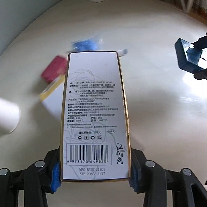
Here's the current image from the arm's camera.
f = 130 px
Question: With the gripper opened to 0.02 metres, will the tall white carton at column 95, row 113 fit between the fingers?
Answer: no

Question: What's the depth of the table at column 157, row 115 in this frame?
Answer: 0.236 metres or so.

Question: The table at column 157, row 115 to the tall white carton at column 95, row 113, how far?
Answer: My estimate is 0.194 metres.

